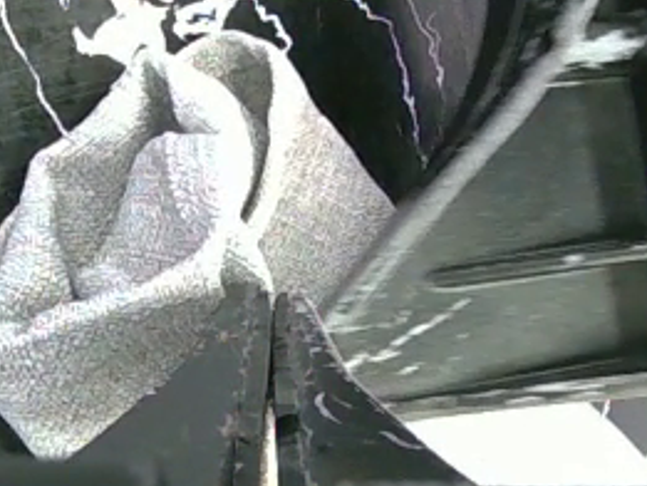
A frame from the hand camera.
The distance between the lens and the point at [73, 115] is 17.9 centimetres.
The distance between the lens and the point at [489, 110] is 17.8 centimetres.
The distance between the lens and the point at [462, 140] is 17.9 centimetres.
